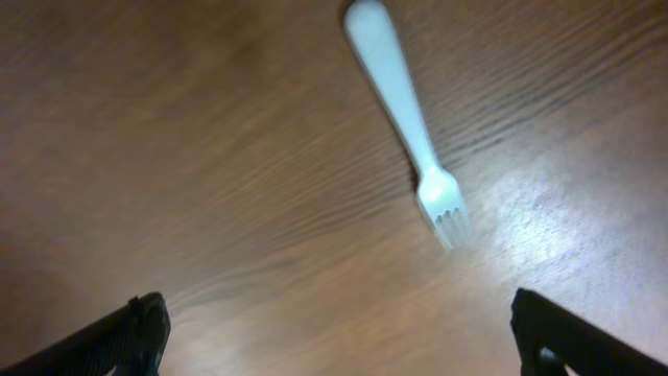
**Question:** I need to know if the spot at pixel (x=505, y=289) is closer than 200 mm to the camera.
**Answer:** No.

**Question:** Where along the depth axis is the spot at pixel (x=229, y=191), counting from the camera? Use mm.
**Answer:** 221

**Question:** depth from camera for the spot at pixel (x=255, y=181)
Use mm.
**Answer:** 218

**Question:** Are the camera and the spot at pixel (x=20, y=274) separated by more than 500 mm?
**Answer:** No.

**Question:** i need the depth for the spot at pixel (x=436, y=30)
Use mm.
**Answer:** 184

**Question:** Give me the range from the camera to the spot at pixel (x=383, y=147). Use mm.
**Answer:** 209

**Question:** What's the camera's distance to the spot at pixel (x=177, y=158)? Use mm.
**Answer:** 213

